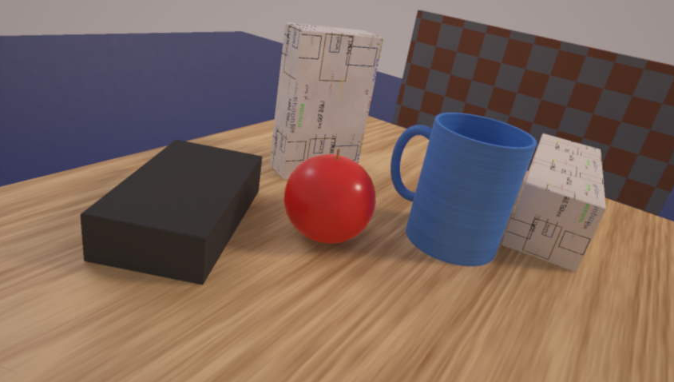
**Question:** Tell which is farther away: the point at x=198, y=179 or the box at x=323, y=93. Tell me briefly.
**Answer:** The box at x=323, y=93 lies farther out.

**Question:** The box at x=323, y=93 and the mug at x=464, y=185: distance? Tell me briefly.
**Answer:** approx 18.7 centimetres

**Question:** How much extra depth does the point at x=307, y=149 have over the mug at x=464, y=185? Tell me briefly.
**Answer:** I'd say 12.7 centimetres.

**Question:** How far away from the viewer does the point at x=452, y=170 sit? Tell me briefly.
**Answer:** 39.5 centimetres from the camera.

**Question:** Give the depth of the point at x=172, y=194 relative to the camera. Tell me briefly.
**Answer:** It's 37.0 centimetres away.

